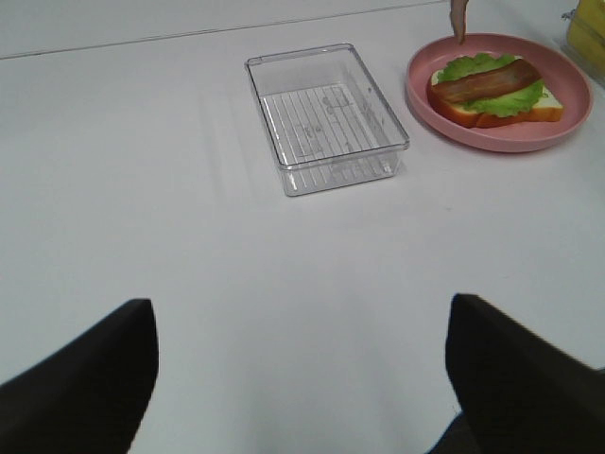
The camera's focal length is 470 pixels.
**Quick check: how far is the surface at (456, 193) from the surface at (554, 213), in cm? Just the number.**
9.3

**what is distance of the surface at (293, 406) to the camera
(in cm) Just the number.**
34.2

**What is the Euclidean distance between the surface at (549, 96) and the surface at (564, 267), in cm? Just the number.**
22.0

